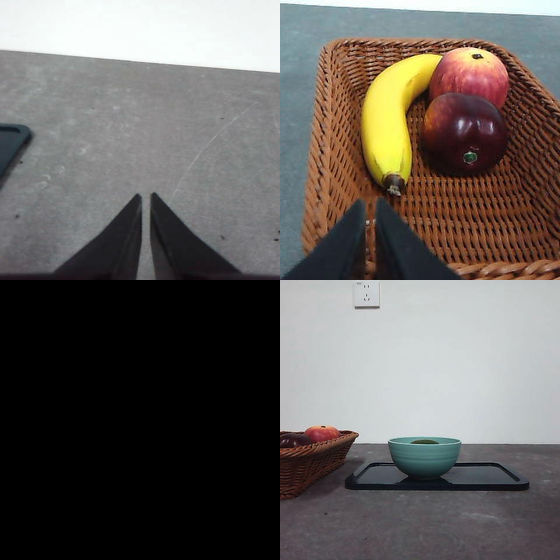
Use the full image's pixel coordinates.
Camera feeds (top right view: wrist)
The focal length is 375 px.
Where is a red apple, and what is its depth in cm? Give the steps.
Position in the image: (470, 73)
Edge pixels: (434, 71), (509, 81)
Size in pixels = √((509 − 434)² + (81 − 71)²) = 76 px
Physical size ≈ 6.5 cm
Depth = focal length × physical size / size in pixels = 375 × 6.5 / 76 = 32.1 cm
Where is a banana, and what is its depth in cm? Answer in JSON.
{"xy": [389, 116], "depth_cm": 29.5}
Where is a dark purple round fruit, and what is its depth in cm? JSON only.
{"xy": [464, 133], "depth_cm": 27.0}
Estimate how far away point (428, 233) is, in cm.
24.8
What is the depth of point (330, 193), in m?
0.215
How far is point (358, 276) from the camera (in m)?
0.101
